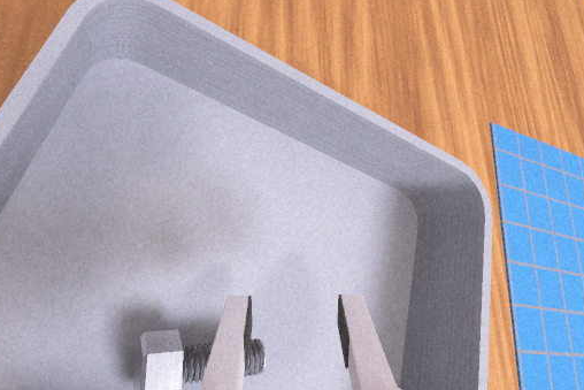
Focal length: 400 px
Verify: TCP axis passes within 20 mm of the tray @ (194, 212). (Y/N)
N

image from the wrist: is it up or down to get on the bolt @ (171, 364)
down

right of the claw: the bolt @ (171, 364)? (Y/N)
N

